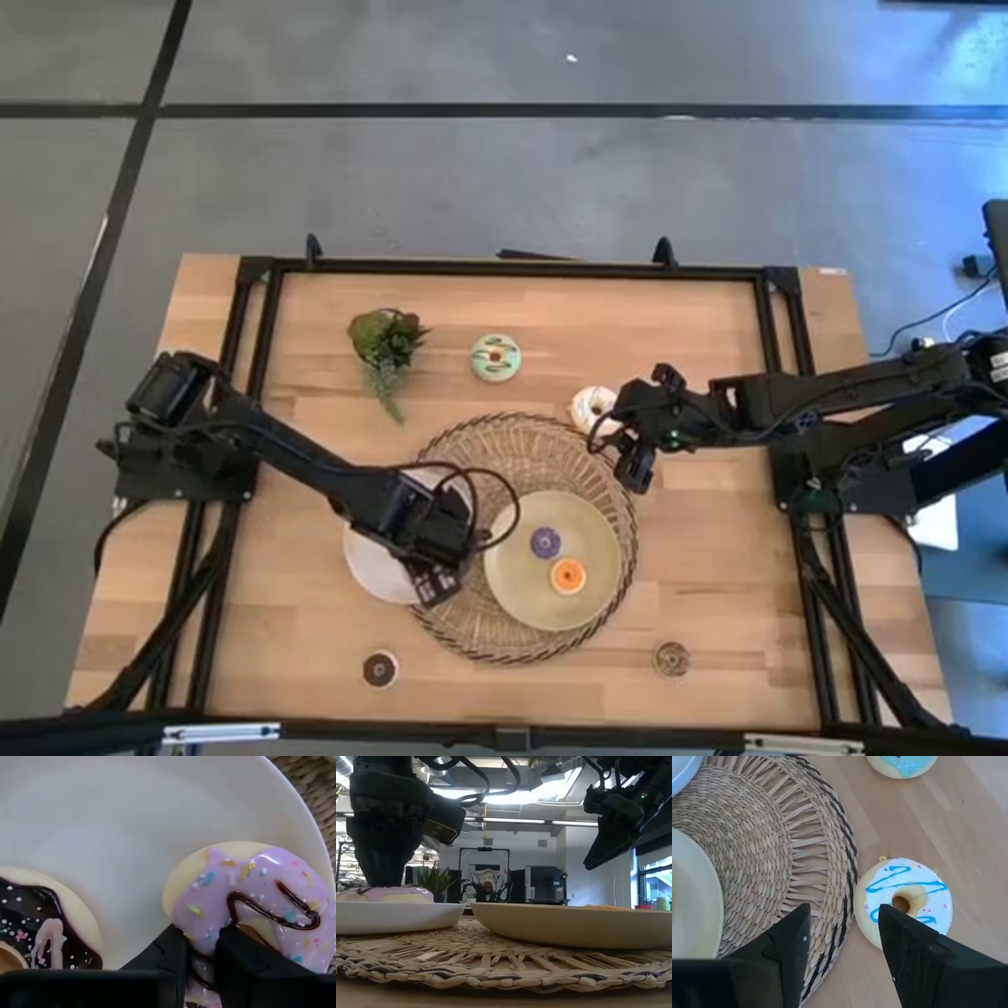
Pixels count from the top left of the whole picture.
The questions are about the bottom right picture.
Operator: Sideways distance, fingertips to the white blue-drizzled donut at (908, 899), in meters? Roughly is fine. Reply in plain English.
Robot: Laterally, the white blue-drizzled donut at (908, 899) lies away from the gripper tips by 0.06 meters to the right.
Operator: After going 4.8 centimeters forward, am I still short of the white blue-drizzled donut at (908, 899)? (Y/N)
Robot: Y
